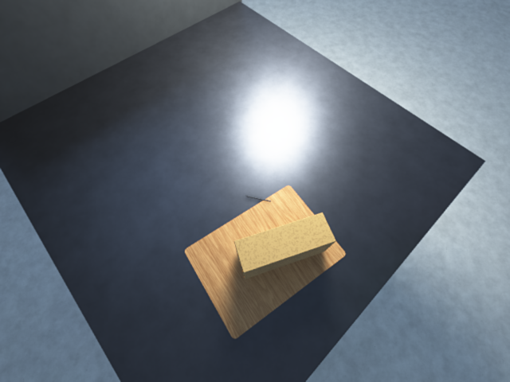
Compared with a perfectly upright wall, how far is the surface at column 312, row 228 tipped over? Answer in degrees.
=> 90 degrees
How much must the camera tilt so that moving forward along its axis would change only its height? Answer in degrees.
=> 26 degrees
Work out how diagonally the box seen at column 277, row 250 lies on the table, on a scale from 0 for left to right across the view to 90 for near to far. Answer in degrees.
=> 18 degrees
